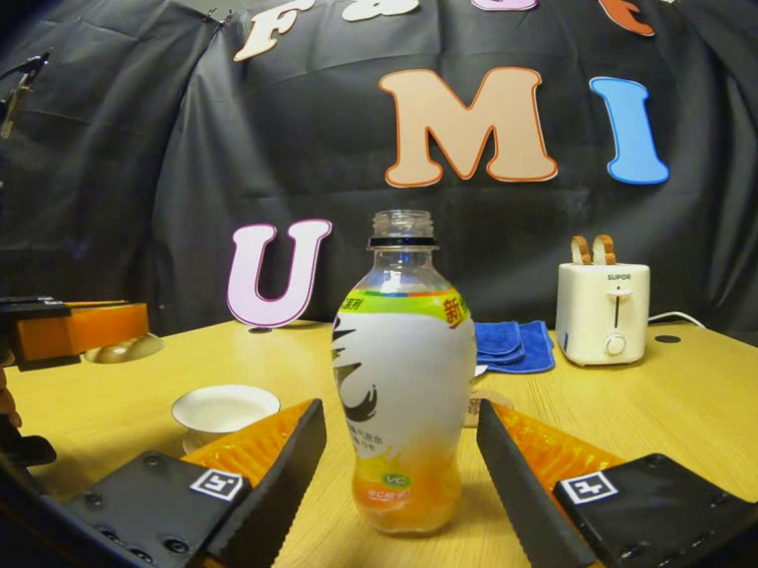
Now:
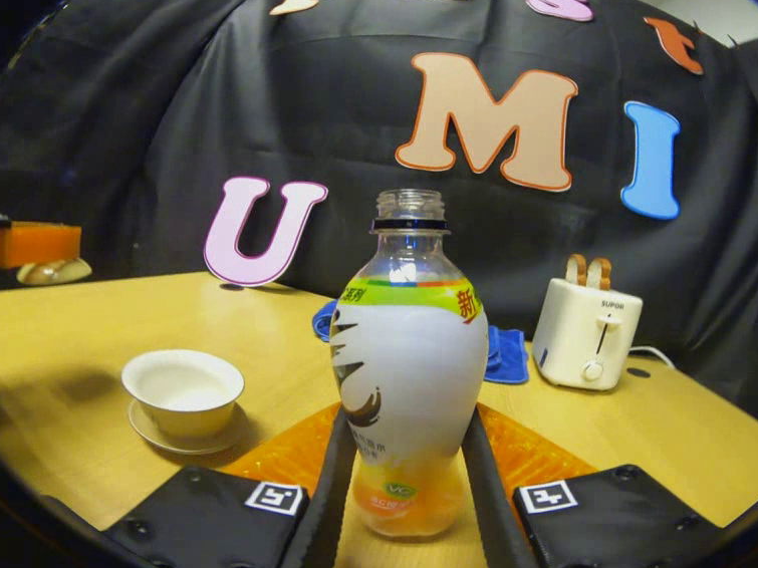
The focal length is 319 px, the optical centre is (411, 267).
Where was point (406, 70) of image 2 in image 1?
[376, 94]
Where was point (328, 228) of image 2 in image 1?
[339, 259]
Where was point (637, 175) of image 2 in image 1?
[618, 147]
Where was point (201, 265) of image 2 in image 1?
[228, 315]
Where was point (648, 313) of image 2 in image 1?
[662, 278]
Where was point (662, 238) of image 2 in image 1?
[659, 202]
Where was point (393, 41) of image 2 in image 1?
[357, 68]
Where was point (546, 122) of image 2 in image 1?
[519, 116]
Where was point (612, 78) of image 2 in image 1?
[571, 59]
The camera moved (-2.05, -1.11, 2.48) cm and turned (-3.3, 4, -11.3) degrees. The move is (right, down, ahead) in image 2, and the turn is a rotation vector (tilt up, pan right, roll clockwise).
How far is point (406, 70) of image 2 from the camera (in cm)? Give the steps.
Match in image 1: (376, 94)
Lens distortion: too large to triangulate
Estimated depth ≈ 61.2 cm
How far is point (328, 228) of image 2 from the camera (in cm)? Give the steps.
Match in image 1: (339, 259)
Lens distortion: small
Without the rotation = (339, 259) rotated by (3.3, -4, 11.3) degrees = (320, 224)
Disparity in x = 320 - 328 = -8 px, too small to triangulate
Estimated depth ≈ 70.5 cm
